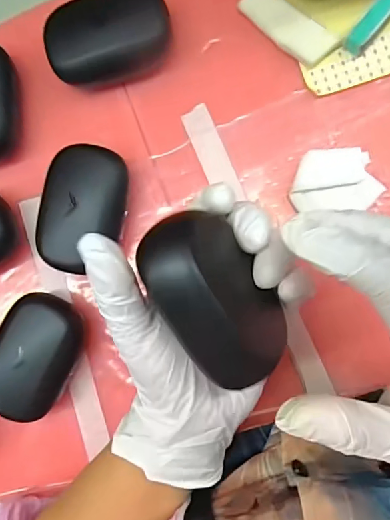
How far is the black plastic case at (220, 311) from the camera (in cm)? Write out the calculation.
Opposite edges: (160, 219), (269, 375)
Actual size ≈ 8.6 cm
Size in pixels = √((269 - 160)² + (375 - 219)²) = 190 px
Focal length ≈ 430 px
Distance = focal length · actual size / size in pixels = 430 · 8.6 / 190 = 19.5 cm
